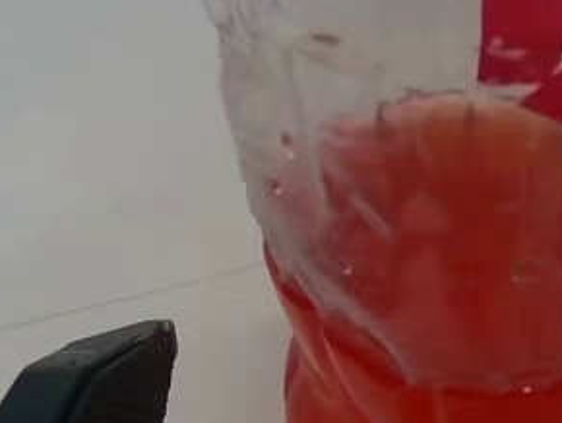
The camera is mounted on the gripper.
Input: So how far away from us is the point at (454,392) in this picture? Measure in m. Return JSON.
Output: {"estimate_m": 0.086}
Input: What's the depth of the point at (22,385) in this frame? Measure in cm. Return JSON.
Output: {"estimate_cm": 7.6}
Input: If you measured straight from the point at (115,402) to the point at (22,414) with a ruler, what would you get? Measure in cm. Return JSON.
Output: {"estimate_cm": 1.2}
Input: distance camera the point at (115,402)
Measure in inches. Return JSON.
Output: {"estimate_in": 3.2}
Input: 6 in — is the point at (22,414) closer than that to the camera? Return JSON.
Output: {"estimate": true}
